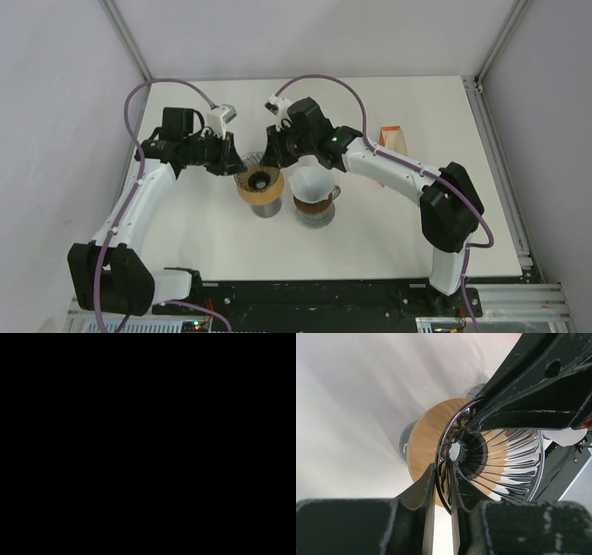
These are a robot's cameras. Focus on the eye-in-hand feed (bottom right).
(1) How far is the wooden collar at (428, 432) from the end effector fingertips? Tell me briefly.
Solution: About 4.7 cm straight-line.
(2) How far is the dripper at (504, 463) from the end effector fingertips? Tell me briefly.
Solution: About 7.4 cm straight-line.
